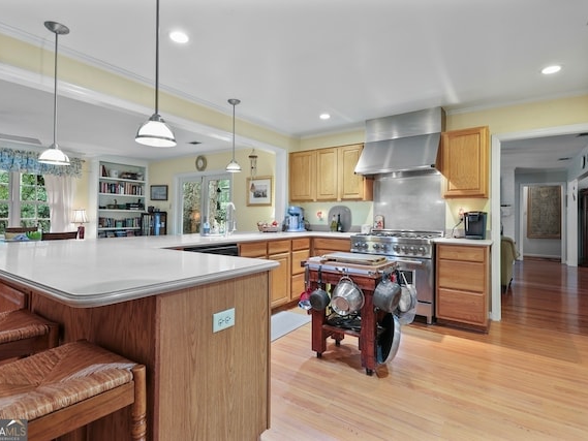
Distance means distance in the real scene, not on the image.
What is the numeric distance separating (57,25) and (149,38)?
580 mm

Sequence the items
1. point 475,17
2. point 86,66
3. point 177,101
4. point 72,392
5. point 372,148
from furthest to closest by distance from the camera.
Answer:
1. point 372,148
2. point 177,101
3. point 86,66
4. point 475,17
5. point 72,392

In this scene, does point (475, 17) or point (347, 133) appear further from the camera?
point (347, 133)

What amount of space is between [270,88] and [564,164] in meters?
7.80

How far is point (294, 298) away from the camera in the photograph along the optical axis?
3.97 m

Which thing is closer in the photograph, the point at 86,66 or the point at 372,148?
the point at 86,66

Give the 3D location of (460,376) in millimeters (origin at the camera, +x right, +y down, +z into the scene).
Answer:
(1177, 1103, 2246)

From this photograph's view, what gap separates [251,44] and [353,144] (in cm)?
243

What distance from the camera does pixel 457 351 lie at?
2.67 metres

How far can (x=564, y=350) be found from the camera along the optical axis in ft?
8.80

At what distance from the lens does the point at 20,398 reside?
34.1 inches

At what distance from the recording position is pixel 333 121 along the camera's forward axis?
4315 millimetres

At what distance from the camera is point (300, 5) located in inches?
77.5

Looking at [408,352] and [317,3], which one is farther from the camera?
[408,352]

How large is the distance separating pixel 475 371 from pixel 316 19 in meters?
2.72

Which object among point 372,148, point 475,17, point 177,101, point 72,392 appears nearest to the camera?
point 72,392

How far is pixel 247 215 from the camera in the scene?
5711 mm

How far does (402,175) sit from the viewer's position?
13.7ft

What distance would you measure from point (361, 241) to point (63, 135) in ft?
16.6

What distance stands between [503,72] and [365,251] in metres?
2.17

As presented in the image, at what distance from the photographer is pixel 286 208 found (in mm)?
4937

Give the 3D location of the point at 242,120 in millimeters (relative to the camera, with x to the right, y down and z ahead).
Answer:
(-675, -1312, 4137)

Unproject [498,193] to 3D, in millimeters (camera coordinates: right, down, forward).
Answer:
(2286, -301, 3548)
